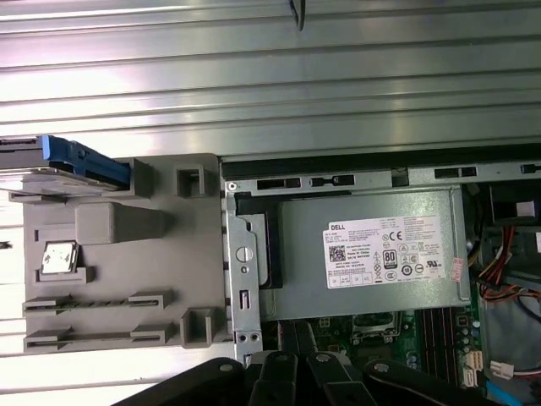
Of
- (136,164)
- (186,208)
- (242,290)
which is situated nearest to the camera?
(242,290)

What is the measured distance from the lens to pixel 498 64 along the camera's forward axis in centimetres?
38.6

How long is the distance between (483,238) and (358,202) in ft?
0.749

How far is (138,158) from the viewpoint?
372 millimetres

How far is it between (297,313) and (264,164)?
0.097 meters

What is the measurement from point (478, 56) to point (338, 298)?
353mm

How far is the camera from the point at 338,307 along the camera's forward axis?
0.215 m

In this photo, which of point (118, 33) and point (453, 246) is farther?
point (118, 33)

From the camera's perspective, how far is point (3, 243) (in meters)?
0.372

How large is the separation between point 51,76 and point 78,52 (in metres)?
0.041

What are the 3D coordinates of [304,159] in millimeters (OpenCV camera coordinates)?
(22, -30, 212)

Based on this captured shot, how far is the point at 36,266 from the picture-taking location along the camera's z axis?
0.362m

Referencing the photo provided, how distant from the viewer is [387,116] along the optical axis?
0.383 m

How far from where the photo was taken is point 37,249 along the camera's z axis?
36.3 cm

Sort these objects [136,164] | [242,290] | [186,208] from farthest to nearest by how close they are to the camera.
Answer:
[186,208] → [136,164] → [242,290]

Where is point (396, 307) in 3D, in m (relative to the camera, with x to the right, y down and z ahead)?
(0.082, 0.065, 0.216)

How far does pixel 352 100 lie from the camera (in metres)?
0.383

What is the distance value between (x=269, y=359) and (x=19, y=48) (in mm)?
460

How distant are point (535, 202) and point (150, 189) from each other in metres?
0.341

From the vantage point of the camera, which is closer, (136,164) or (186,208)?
(136,164)

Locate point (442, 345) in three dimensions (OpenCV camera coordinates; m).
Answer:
(0.182, 0.146, 0.349)

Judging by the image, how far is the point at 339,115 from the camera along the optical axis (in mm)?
382

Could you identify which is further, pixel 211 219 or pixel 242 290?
pixel 211 219
